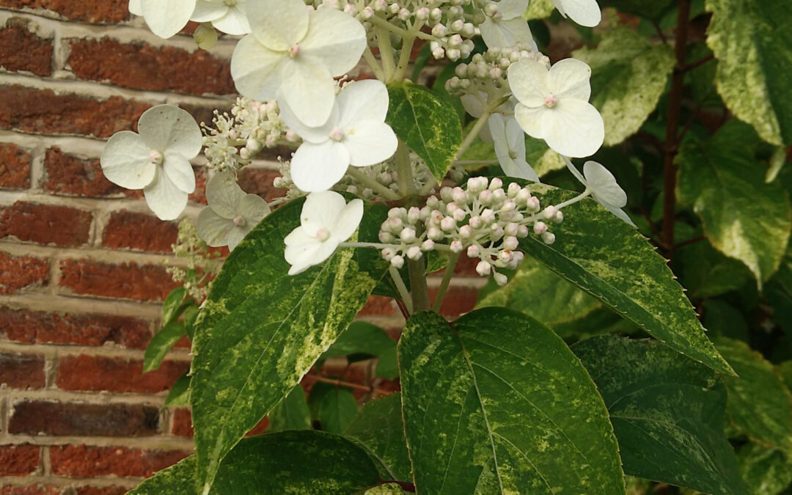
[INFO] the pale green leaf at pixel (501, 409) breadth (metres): 0.062
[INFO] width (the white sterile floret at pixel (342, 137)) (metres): 0.039
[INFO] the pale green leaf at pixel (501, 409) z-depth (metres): 0.319
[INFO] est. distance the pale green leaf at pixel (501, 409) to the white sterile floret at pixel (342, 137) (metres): 0.103
